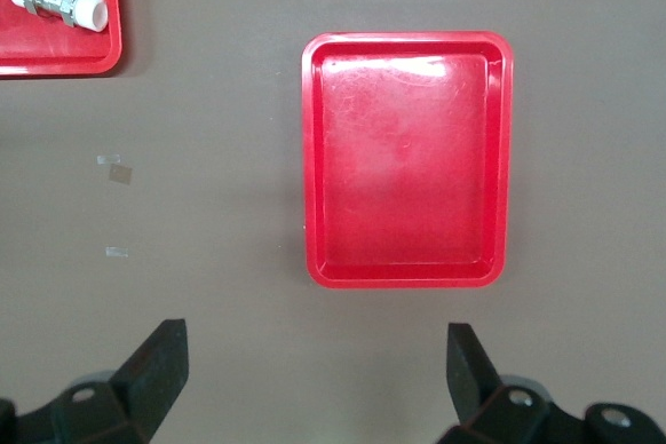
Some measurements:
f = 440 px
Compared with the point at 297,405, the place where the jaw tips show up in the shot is higher.
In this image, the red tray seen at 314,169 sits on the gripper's left.
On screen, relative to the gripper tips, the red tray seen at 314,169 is higher.
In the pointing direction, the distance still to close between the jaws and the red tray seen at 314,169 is 41.2 centimeters.
